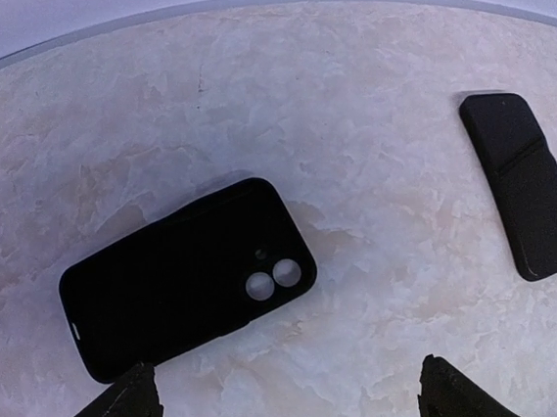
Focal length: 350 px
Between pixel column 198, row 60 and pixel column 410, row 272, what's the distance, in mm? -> Estimated: 220 millimetres.
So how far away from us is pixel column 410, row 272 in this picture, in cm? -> Approximately 20.2 centimetres.
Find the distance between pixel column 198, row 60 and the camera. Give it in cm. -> It's roughly 25.2 centimetres from the lens.
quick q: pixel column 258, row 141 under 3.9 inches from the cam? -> No
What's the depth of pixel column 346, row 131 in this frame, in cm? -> The depth is 23.3 centimetres.
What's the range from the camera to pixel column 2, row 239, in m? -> 0.202 metres, roughly.
